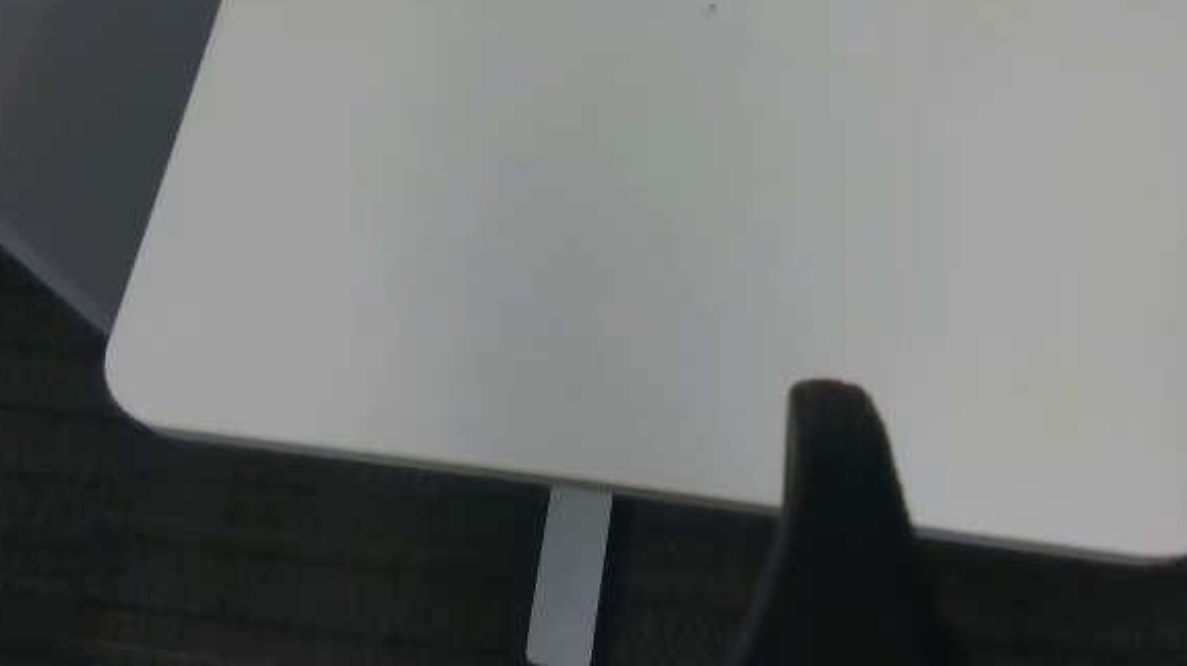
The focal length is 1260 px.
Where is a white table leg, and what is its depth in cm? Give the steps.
Pixel: (569, 571)
Opposite edges: (538, 574), (600, 583)
Size in pixels = sqrt((600 - 538)**2 + (583 - 574)**2) = 63 px
True size ~ 6.2 cm
Distance from the camera = focal length * true size / size in pixels = 1260 * 6.2 / 63 = 124.0 cm
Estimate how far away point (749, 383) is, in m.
0.481
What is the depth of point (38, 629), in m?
1.292
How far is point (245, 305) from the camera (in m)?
0.503
